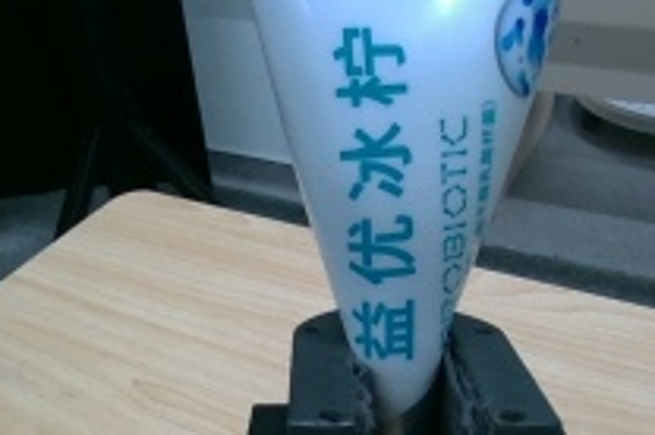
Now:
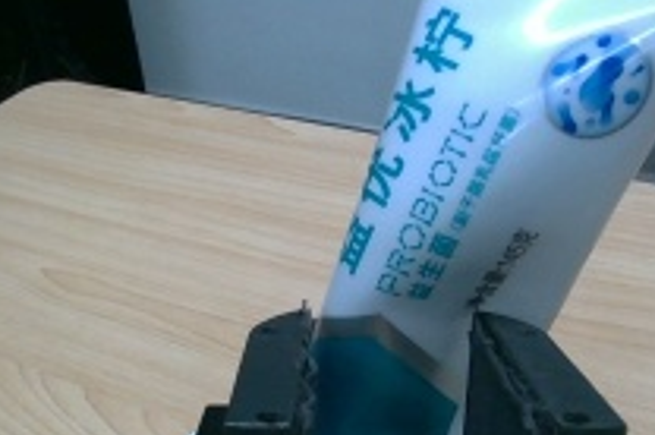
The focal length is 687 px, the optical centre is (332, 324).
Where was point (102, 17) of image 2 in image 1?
[170, 82]
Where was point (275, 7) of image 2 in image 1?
hidden
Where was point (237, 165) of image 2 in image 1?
[296, 281]
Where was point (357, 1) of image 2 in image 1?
hidden
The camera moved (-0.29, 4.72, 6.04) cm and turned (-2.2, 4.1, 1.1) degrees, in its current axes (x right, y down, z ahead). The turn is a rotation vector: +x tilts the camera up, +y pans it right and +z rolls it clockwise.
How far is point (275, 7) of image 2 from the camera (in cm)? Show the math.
Same point in image 1: hidden, so can't triangulate
Depth by eye ≈ 138.5 cm
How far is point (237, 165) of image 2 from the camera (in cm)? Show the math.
Same point in image 1: (296, 281)
Lens distortion: small
With the camera's turn undone = (296, 281) rotated by (2.2, -4.1, -1.1) degrees = (245, 255)
Parallax in y = 255 - 165 = 90 px
Pixels from centre = 255 - 324 = -69 px
Depth = (focal length × move down - pixels from centre × move ahead) / parallax = (687 × 4.72 - (-69) × 6.04) / 90 = (3242.64 - (-416.76)) / 90 = 3659.4 / 90 = 40.7 cm
